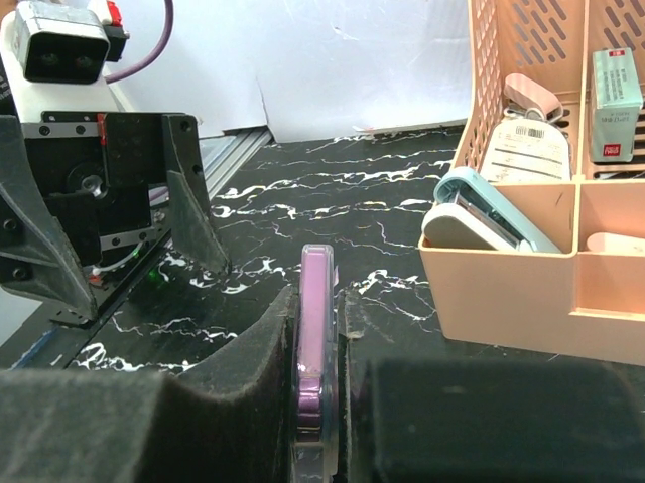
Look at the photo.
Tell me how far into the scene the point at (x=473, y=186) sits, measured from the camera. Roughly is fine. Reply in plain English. Somewhere near 10 inches.
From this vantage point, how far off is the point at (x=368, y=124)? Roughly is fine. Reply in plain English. 23 inches.
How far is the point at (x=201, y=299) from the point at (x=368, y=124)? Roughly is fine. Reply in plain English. 12 inches
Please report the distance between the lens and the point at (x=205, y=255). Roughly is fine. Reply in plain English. Somewhere near 12 inches.
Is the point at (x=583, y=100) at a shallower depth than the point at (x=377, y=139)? Yes
